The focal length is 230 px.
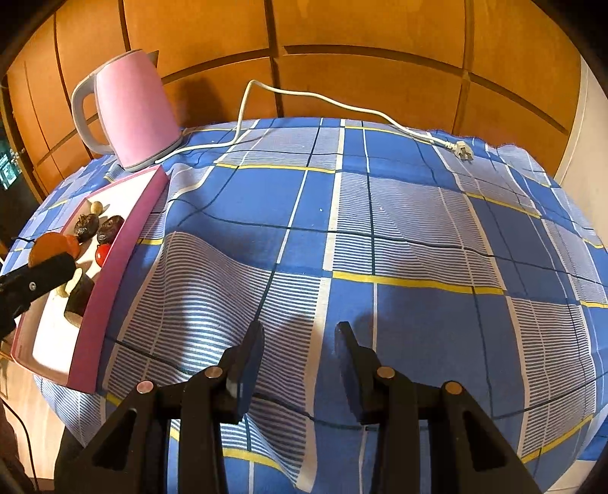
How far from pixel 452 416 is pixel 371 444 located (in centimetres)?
7.1

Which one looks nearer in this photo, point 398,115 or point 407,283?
point 407,283

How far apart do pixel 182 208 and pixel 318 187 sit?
5.85 inches

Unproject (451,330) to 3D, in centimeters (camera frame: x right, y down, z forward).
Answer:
(11.2, 4.7, 14.0)

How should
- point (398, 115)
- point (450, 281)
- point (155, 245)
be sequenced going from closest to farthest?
point (450, 281), point (155, 245), point (398, 115)

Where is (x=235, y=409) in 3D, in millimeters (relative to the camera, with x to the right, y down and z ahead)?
(-21, 47, 64)

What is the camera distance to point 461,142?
0.29 m

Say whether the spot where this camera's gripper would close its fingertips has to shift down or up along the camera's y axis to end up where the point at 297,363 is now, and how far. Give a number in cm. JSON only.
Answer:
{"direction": "down", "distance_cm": 2.3}

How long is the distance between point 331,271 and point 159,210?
0.22 m

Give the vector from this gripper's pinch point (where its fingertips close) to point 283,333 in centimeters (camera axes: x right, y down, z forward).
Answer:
(-1.1, 0.8, 1.9)

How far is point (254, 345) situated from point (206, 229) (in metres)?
0.15

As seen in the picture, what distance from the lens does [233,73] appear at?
35.4cm

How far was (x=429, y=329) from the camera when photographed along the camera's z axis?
143mm

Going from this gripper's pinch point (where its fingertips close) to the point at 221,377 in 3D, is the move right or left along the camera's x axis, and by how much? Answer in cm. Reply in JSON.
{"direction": "left", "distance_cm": 2.9}

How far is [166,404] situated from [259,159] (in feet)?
1.01

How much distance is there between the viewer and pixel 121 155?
0.32m

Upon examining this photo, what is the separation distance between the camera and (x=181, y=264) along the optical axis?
0.530 feet

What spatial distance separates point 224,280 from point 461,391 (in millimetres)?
160

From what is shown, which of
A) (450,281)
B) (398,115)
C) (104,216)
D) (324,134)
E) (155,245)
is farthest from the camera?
(398,115)

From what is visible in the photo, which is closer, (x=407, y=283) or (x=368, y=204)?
(x=407, y=283)

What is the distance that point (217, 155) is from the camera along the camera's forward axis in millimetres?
316

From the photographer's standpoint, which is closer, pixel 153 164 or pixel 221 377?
pixel 221 377

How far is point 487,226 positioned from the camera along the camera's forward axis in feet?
0.67

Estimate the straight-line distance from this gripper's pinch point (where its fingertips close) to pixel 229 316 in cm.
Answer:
4.9

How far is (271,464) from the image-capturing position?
0.09 meters

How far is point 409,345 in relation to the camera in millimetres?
137

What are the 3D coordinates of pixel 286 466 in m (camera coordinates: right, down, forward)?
(-0.007, 0.108, 0.091)
